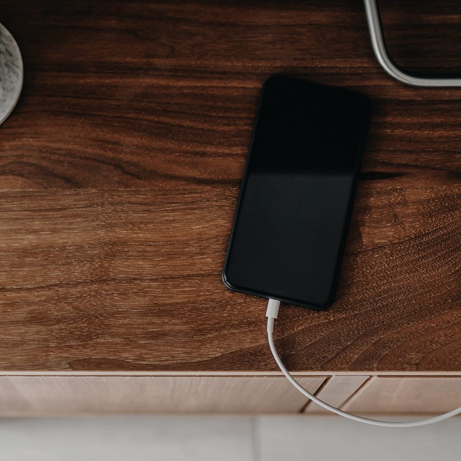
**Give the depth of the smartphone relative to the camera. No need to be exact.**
56 centimeters

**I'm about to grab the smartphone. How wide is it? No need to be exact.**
7 centimeters

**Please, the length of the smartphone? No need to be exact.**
14 centimeters

